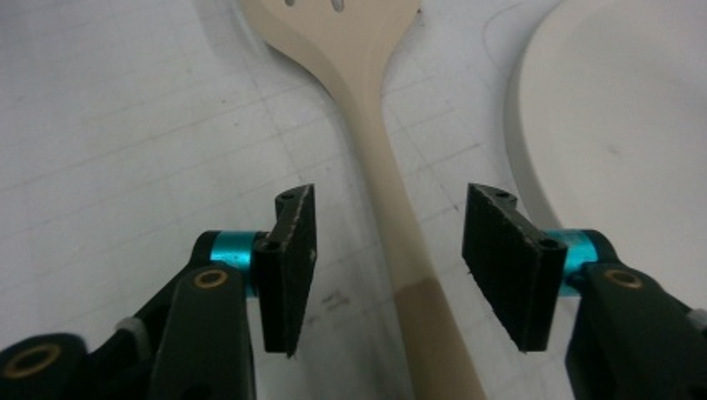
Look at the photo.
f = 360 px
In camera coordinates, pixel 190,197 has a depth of 13 cm.
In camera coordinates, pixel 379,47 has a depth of 14 cm.
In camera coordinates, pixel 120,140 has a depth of 14 cm.
